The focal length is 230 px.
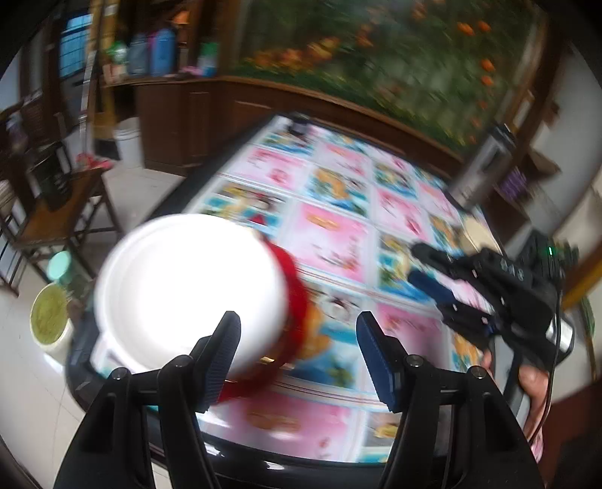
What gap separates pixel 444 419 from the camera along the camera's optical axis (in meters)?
0.194

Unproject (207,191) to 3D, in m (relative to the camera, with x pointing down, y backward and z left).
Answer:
(-0.105, -0.354, 0.150)

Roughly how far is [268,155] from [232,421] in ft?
1.554

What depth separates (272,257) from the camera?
0.616 ft

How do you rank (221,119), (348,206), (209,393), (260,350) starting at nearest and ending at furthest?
(209,393), (260,350), (348,206), (221,119)

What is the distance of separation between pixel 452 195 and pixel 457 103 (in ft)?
3.231

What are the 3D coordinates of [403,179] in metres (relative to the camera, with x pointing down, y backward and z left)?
(-0.206, -0.559, -0.286)

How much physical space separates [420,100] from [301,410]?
4.996ft

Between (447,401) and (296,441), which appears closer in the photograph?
(447,401)

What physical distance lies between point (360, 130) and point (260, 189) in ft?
3.545

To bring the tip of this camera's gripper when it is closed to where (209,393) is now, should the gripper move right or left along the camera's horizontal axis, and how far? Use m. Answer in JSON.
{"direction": "left", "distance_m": 0.031}

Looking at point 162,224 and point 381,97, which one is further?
point 381,97

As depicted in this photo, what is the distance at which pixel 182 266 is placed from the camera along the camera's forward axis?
0.582 feet

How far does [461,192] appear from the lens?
53.2cm

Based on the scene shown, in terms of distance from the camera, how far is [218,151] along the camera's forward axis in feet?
1.442

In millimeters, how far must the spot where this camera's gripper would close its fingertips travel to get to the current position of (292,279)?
112

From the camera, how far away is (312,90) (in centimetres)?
107.5

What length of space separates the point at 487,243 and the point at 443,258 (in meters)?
0.467

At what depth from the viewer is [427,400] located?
0.052m

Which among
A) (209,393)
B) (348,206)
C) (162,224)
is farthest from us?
(348,206)

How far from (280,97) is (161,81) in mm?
758

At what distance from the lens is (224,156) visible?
431 mm

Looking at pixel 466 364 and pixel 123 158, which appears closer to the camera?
pixel 466 364

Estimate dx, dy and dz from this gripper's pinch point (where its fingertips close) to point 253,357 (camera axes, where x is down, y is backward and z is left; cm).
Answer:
(3.5, -1.4, 3.0)

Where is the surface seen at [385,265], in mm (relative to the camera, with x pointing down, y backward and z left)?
(15, -344, -135)

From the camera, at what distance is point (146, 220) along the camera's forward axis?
0.292 metres

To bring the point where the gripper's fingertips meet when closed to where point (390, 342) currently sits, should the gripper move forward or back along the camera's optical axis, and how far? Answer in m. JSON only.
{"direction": "back", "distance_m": 0.045}
